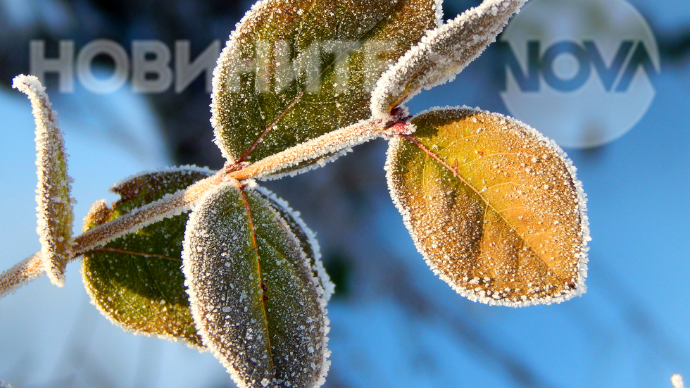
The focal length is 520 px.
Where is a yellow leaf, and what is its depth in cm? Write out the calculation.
Location: (491, 207)
Edge pixels: (412, 121), (578, 294)
Size in the image = √((578 - 412)² + (294 - 121)²) = 240 px
Real size ≈ 3.8 cm
Depth = focal length · real size / size in the image = 520 · 3.8 / 240 = 8.2 cm
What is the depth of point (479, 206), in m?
0.083
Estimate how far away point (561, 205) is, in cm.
8.0
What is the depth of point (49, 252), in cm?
8.6
